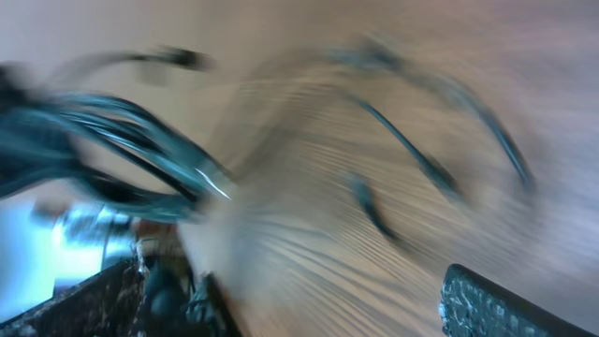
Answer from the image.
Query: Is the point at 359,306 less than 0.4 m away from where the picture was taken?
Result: Yes
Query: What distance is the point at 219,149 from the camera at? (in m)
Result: Roughly 0.577 m
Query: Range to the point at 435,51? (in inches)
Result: Roughly 7.7 in
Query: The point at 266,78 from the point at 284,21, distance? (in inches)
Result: Roughly 3.0 in
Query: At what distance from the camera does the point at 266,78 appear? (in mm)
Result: Roughly 423 mm
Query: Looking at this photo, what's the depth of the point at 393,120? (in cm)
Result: Roughly 22.0 cm
